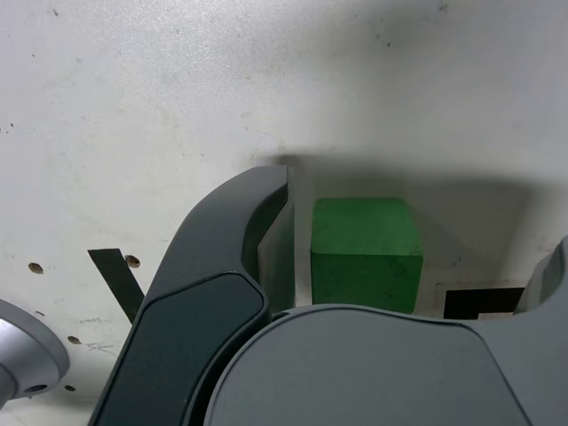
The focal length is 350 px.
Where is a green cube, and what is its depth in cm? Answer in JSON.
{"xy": [366, 240], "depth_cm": 12.3}
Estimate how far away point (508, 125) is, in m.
0.125
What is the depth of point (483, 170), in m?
0.136
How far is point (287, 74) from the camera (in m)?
0.124
